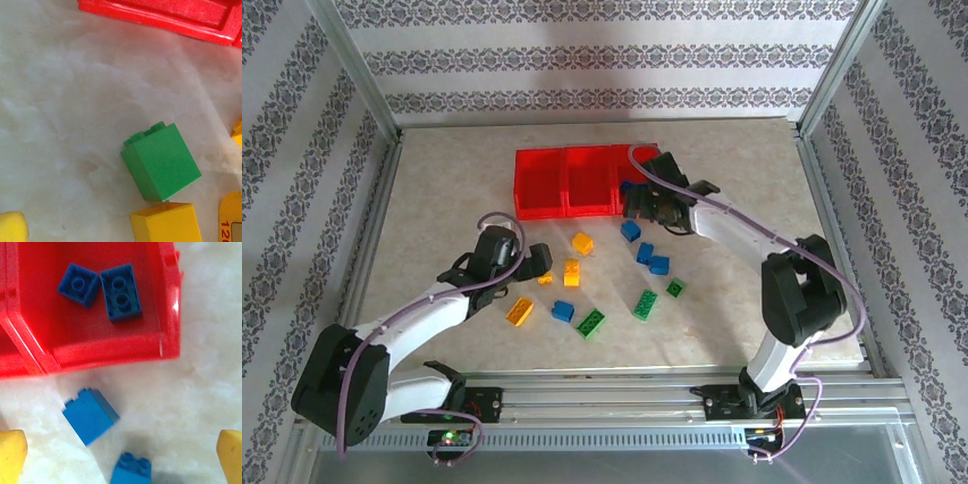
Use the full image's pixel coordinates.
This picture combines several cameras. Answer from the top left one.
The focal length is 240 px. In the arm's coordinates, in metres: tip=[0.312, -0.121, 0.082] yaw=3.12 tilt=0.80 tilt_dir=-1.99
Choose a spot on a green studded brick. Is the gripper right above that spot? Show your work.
Green studded brick: at (160, 161)
Where the gripper would land: (106, 216)
Gap right in the image ≈ 0.024 m
Gap up in the image ≈ 0.033 m
Image right, in the arm's axes = (cos(yaw), sin(yaw)) = (cos(3.12), sin(3.12)) = (-1.000, 0.022)
Image up, in the arm's axes = (-sin(yaw), cos(yaw)) = (-0.022, -1.000)
Move = gap right × image right + gap up × image up = 0.024 × (-1.000, 0.022) + 0.033 × (-0.022, -1.000) = (-0.025, -0.032) m
Goal = tip + move = (0.312, -0.121) + (-0.025, -0.032) = (0.287, -0.153) m
Length of the move = √((-0.025)² + (-0.032)²) = 0.041 m
Lined up (within 0.02 m)? 0.041 ≥ 0.02, so no
